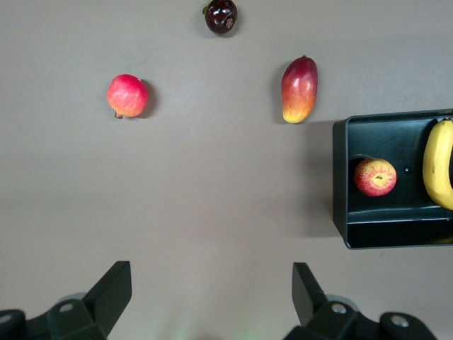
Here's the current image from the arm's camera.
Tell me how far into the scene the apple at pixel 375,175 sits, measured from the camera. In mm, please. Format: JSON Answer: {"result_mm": 508}
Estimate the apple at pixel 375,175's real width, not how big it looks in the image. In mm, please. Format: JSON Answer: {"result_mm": 74}
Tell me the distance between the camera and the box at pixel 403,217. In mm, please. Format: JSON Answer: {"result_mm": 588}
